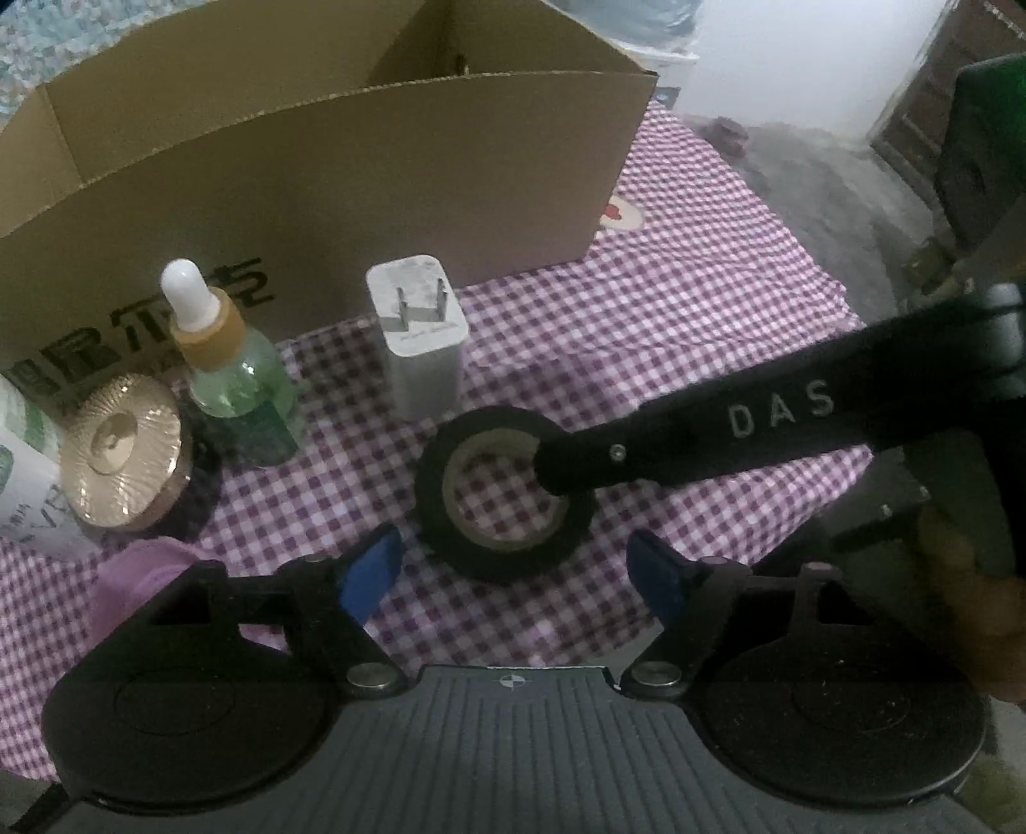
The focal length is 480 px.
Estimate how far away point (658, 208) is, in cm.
26.6
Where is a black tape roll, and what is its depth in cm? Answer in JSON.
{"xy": [503, 491], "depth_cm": 17.1}
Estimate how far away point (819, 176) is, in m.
1.342
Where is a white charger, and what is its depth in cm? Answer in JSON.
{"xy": [420, 340], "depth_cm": 14.1}
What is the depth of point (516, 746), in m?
0.048
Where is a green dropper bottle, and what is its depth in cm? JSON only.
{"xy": [231, 373], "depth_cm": 11.4}
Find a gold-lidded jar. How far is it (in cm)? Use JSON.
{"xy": [122, 450], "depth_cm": 11.3}
